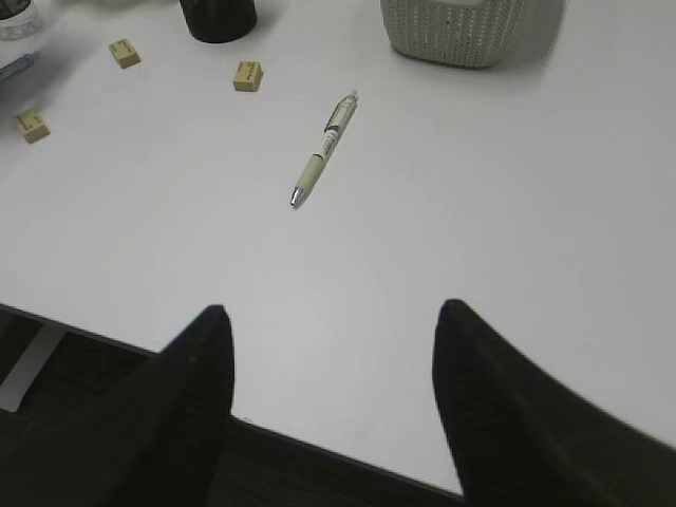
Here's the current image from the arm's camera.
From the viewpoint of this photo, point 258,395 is 33 centimetres away.
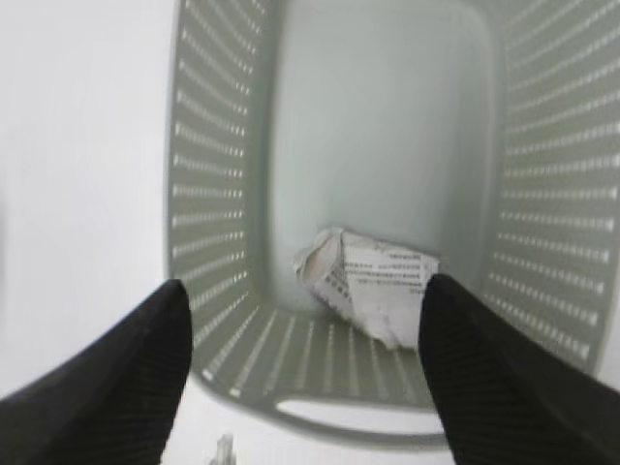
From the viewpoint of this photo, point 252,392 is 19 centimetres away.
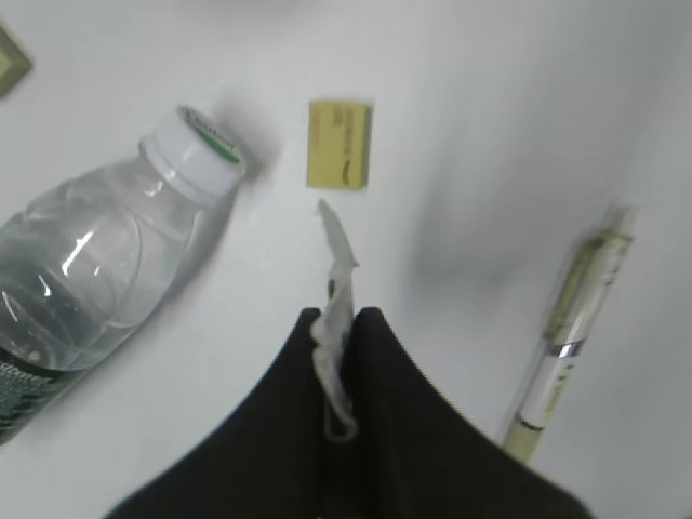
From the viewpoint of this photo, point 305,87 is 20 centimetres away.
